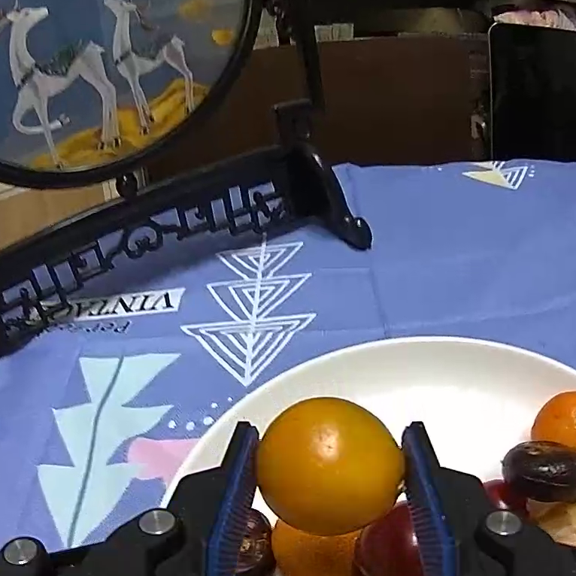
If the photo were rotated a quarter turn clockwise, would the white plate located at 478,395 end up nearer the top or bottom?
bottom
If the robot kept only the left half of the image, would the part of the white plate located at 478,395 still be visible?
no
